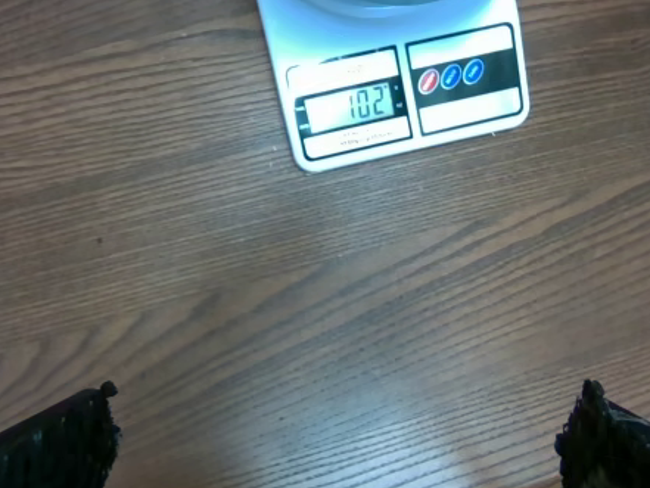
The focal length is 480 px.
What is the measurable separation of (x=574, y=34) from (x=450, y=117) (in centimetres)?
10.8

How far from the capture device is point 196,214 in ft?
1.015

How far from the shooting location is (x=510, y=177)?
1.038 ft

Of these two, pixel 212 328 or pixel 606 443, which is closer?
pixel 606 443

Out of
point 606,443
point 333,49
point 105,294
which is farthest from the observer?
point 105,294

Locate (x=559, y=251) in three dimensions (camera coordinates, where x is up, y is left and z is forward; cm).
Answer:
(-0.5, -16.2, 32.2)

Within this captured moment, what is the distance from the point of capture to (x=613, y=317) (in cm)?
32.7

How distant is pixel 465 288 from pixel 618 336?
120 millimetres

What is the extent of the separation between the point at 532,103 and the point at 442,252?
116mm

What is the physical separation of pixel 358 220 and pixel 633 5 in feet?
0.772

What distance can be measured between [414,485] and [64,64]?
359 mm

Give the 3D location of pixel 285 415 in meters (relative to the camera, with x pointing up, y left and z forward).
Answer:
(-0.115, 0.026, 0.323)

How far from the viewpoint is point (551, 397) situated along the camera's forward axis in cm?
33.0

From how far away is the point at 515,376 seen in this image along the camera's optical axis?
0.328 m

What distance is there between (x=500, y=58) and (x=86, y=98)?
0.841ft

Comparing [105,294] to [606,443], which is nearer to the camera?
[606,443]

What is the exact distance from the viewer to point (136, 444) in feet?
1.049

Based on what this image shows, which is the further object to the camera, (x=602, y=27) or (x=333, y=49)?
(x=602, y=27)

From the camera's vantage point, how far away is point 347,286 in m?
0.317

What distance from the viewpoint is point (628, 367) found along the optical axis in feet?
1.085

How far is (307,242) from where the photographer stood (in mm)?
314

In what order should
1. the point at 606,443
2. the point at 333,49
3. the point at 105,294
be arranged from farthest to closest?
1. the point at 105,294
2. the point at 333,49
3. the point at 606,443

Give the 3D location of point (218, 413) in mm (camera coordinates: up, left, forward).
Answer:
(-113, 70, 320)
